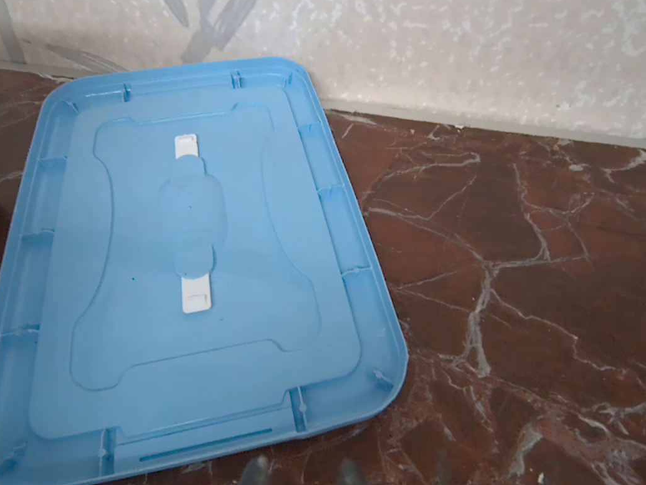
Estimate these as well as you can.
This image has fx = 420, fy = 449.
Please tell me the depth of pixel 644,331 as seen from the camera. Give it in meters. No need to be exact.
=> about 0.29 m
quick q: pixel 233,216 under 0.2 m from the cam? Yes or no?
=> no
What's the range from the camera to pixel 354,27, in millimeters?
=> about 393 mm
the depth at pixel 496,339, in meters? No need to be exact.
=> about 0.28 m
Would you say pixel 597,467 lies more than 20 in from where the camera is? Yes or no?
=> no
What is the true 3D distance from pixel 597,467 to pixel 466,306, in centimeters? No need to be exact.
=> about 11 cm
